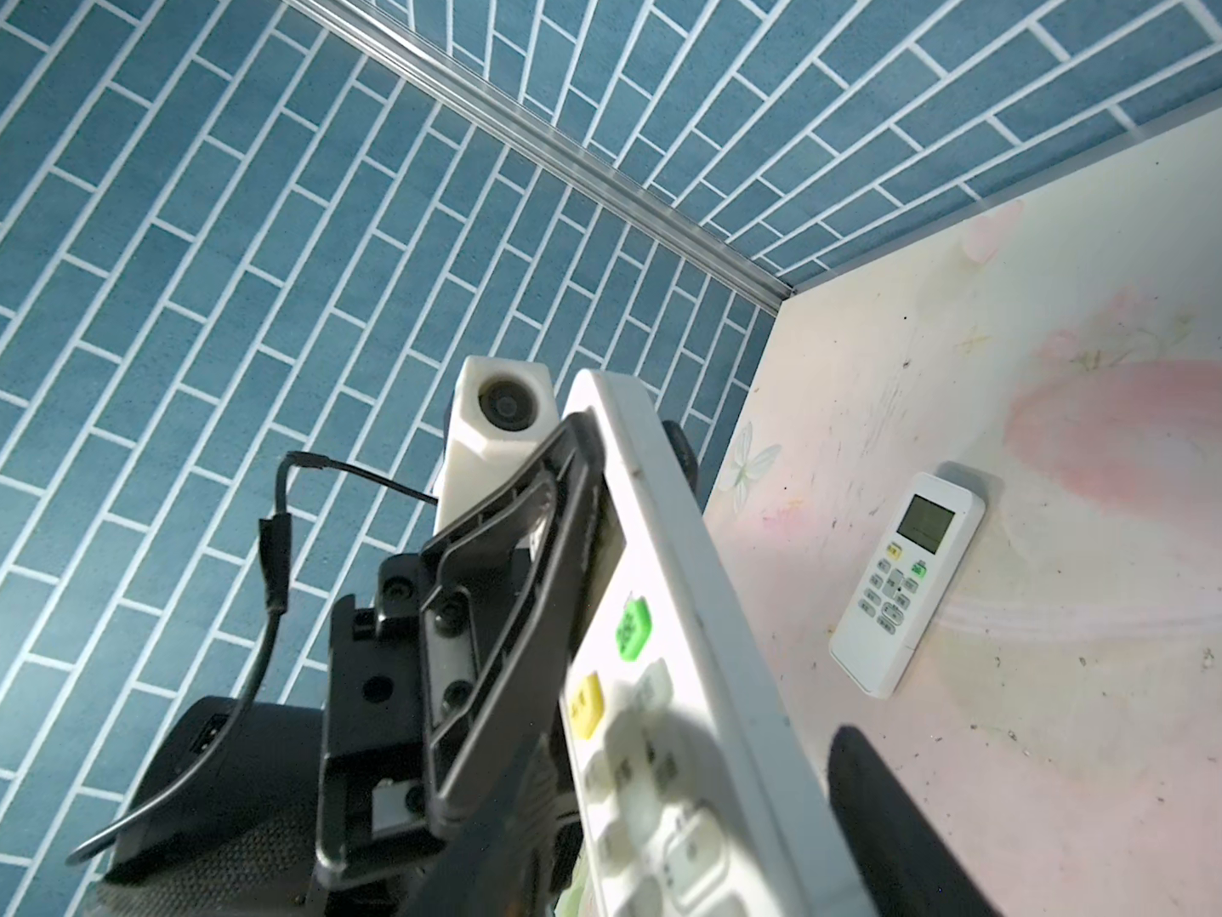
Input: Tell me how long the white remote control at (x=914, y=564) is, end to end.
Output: 5.2 inches.
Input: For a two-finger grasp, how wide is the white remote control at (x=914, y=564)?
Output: 2.0 inches.
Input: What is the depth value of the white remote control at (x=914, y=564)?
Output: 14.2 inches.
